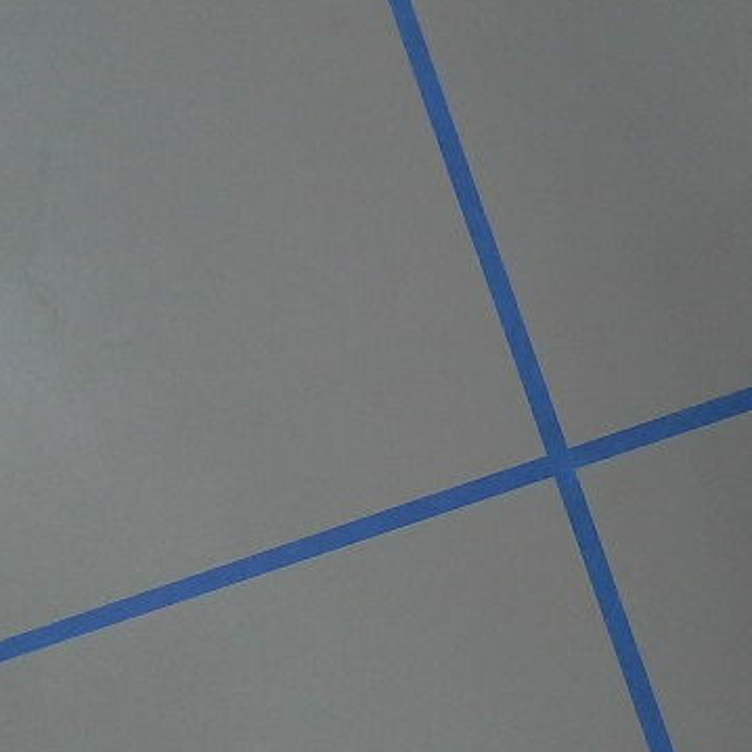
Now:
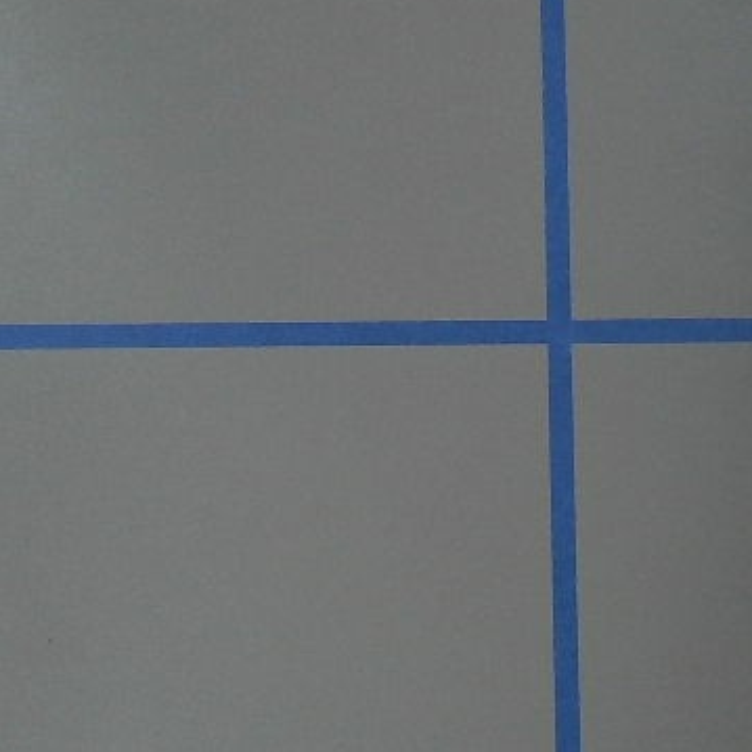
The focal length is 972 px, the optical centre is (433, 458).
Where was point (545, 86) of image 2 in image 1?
[481, 257]
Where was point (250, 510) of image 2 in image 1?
[350, 695]
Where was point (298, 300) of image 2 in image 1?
[334, 507]
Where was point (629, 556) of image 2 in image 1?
[686, 639]
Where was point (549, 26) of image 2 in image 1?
[468, 204]
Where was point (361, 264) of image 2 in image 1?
[376, 461]
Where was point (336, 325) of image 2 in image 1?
[372, 518]
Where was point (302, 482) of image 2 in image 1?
[386, 659]
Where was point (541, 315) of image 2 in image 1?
[541, 453]
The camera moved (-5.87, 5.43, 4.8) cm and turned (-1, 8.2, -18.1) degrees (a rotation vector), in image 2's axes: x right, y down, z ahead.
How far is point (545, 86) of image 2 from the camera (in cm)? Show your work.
In image 1: (481, 257)
Lens distortion: small
Corrected for the turn = (481, 257) rotated by (1, -8.2, 18.1) degrees = (407, 243)
Parallax in y = 243 - 86 = 157 px
Pixels from centre = 243 - 458 = -215 px
Depth = (focal length * move down - pixels from centre * move ahead) / parallax = (972 * 5.43 - (-215) * 4.8) / 157 = (5277.96 - (-1032)) / 157 = 6309.96 / 157 = 40.2 cm
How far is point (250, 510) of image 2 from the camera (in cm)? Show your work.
In image 1: (350, 695)
Lens distortion: small
Corrected for the turn = (350, 695) rotated by (1, -8.2, 18.1) degrees = (141, 623)
Parallax in y = 623 - 510 = 113 px
Pixels from centre = 623 - 458 = 165 px
Depth = (focal length * move down - pixels from centre * move ahead) / parallax = (972 * 5.43 - 165 * 4.8) / 113 = (5277.96 - 792) / 113 = 4485.96 / 113 = 39.7 cm
